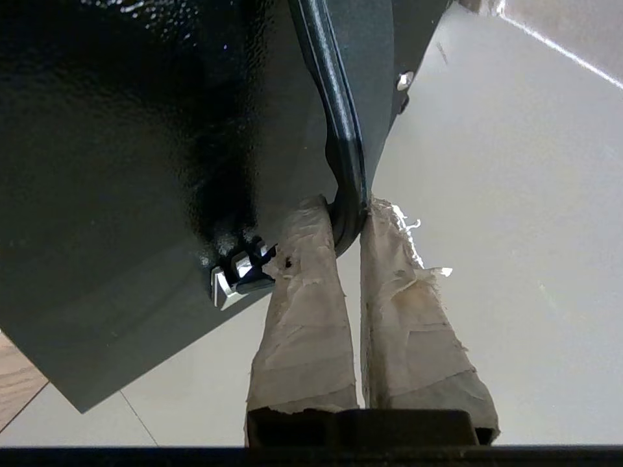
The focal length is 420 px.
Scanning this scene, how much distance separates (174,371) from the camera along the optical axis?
0.429 meters

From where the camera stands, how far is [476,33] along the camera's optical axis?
1.453 ft

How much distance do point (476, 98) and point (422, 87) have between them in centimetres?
5.9

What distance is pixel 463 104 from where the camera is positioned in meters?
0.419

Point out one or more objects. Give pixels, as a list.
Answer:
- case [86, 130]

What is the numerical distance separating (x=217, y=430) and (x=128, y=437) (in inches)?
3.94

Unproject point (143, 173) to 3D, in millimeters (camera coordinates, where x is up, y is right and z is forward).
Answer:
(16, -45, 112)

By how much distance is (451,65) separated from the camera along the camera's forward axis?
17.31 inches

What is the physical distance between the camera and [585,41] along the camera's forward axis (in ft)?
1.249

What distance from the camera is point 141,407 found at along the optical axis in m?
0.427

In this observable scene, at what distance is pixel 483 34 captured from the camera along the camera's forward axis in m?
0.440

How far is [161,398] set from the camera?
1.392ft

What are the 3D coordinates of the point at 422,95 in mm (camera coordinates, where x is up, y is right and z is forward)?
(146, 116, 442)
